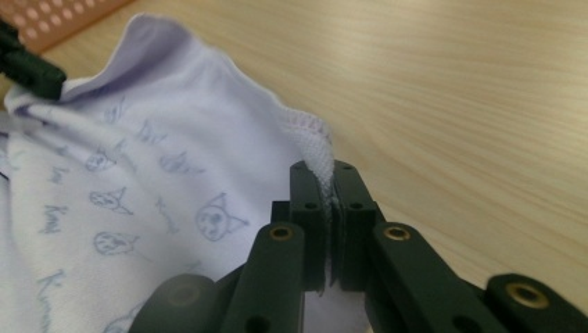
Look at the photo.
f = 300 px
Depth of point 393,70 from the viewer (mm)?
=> Approximately 221 millimetres.
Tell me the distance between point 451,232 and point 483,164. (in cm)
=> ~4.6 centimetres
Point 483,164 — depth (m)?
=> Depth: 0.164 metres.
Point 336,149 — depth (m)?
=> 0.190 metres from the camera.
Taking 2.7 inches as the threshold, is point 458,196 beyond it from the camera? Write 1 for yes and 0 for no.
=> 1
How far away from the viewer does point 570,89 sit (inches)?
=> Approximately 7.1 inches.
